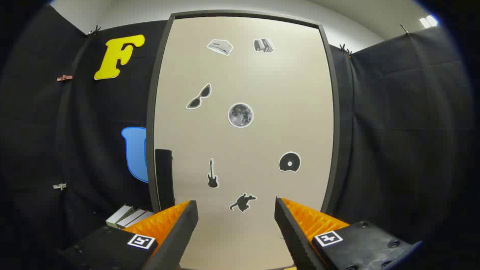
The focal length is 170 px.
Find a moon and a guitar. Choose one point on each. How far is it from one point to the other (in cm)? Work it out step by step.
Moon: at (241, 115), depth ≈ 29.6 cm
Guitar: at (211, 176), depth ≈ 29.1 cm
Difference in the image plane ≈ 13.8 cm
Depth difference = 29.6 - 29.1 = 0.5 cm
Distance = sqrt(difference in the image plane^2 + depth difference^2) = sqrt(13.8^2 + 0.5^2) = 13.8 cm
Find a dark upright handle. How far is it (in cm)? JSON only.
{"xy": [164, 178], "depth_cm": 27.1}
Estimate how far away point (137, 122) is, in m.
0.57
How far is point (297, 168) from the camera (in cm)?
30.1
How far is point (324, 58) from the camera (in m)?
0.31
